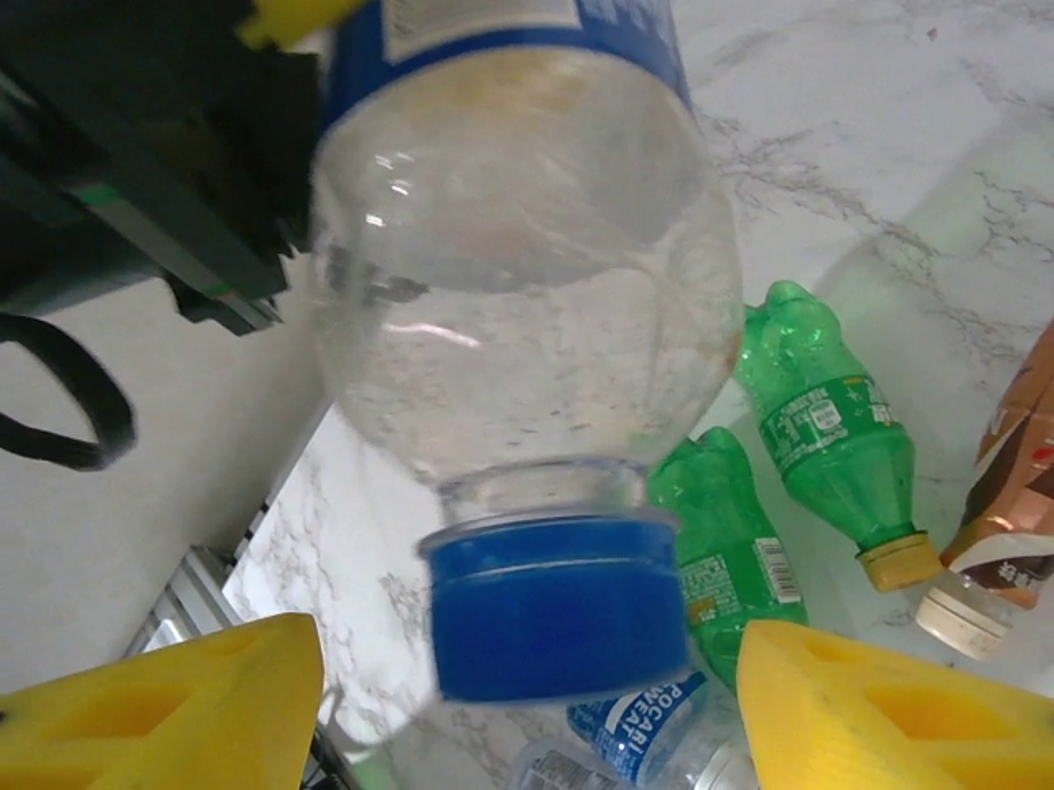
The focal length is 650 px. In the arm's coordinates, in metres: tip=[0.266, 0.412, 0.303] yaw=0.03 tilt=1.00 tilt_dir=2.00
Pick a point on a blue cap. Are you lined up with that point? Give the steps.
Blue cap: pixel (557, 608)
Spot straight below the gripper: (530, 650)
Error right in the image ≈ 0.012 m
Error up in the image ≈ 0.004 m
Image right, in the arm's axes = (cos(yaw), sin(yaw)) = (cos(0.03), sin(0.03)) = (1.000, 0.030)
Image up, in the arm's axes = (-sin(yaw), cos(yaw)) = (-0.030, 1.000)
Move = error right · image right + error up · image up = 0.012 · (1.000, 0.030) + 0.004 · (-0.030, 1.000) = (0.012, 0.004) m
New position = tip + move = (0.266, 0.412) + (0.012, 0.004) = (0.278, 0.416) m
Length of the move = √(0.012² + 0.004²) = 0.013 m
Lined up (within 0.02 m)? 0.013 < 0.02, so yes
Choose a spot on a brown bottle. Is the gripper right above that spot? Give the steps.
Brown bottle: pixel (997, 558)
Spot straight below the gripper: (530, 650)
Error right in the image ≈ 0.077 m
Error up in the image ≈ 0.052 m
Image right, in the arm's axes = (cos(yaw), sin(yaw)) = (cos(0.03), sin(0.03)) = (1.000, 0.030)
Image up, in the arm's axes = (-sin(yaw), cos(yaw)) = (-0.030, 1.000)
Move = error right · image right + error up · image up = 0.077 · (1.000, 0.030) + 0.052 · (-0.030, 1.000) = (0.075, 0.054) m
New position = tip + move = (0.266, 0.412) + (0.075, 0.054) = (0.341, 0.466) m
Length of the move = √(0.075² + 0.054²) = 0.092 m
Lined up (within 0.02 m)? 0.092 ≥ 0.02, so no
